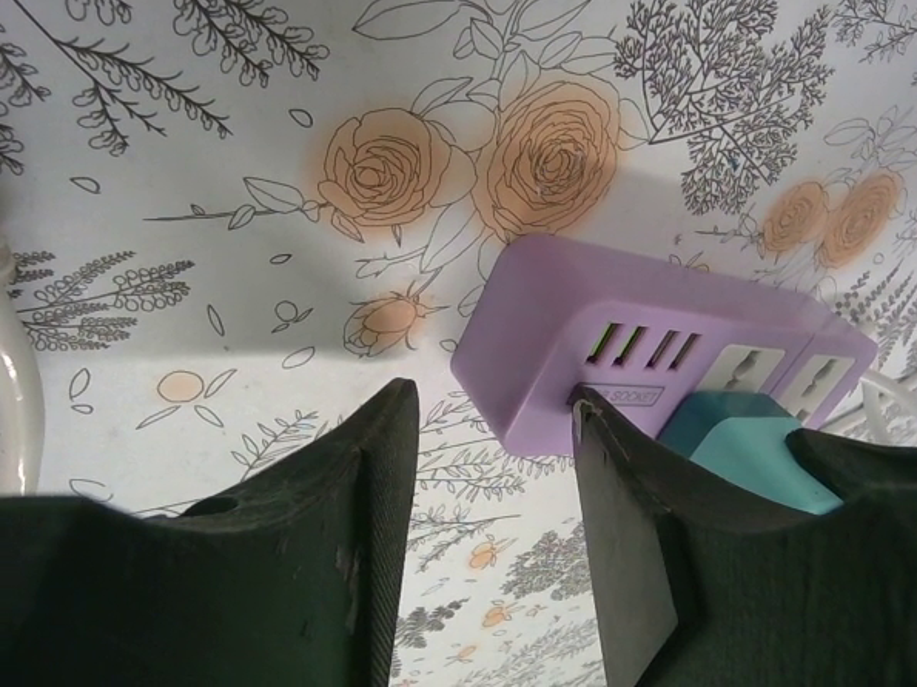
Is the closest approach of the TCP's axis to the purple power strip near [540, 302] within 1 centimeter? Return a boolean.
false
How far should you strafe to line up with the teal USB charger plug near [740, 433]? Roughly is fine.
7 centimeters to the right
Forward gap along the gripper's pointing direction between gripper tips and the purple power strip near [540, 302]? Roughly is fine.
1 centimeter
